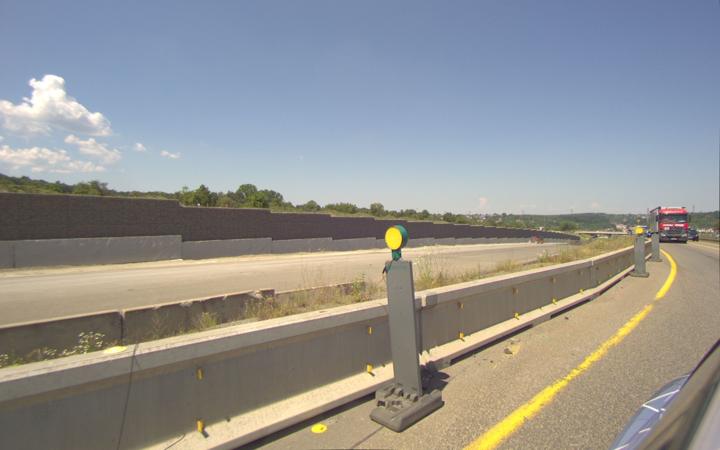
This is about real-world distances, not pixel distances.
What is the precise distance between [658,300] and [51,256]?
3233cm

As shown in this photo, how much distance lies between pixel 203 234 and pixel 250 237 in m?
5.27

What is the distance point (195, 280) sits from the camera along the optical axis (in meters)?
18.5

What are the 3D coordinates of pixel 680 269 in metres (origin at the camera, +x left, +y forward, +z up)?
(-11.41, 13.05, -1.63)

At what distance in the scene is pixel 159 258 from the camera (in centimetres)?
3111

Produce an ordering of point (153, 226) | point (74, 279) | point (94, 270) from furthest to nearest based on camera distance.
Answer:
1. point (153, 226)
2. point (94, 270)
3. point (74, 279)

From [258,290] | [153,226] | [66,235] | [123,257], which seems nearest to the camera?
[258,290]

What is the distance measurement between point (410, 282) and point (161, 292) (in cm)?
1042

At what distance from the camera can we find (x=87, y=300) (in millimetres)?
13027

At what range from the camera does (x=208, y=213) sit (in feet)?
115

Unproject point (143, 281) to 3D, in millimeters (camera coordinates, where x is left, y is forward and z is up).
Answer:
(10324, 18147, -2833)

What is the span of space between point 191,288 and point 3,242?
17.1 m

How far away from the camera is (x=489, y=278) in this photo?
10.1 metres

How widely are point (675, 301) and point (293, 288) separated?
1246 centimetres

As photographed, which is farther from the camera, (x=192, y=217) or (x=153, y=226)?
(x=192, y=217)

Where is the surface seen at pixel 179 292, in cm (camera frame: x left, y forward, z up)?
(698, 1476, -275)

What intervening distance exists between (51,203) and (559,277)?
31157mm

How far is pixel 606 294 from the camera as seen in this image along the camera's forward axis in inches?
318

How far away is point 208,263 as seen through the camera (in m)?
27.8

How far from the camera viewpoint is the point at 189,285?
16.8 meters

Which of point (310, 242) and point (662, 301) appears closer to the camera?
point (662, 301)

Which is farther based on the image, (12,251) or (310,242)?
(310,242)

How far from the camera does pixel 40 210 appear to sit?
25.2 m
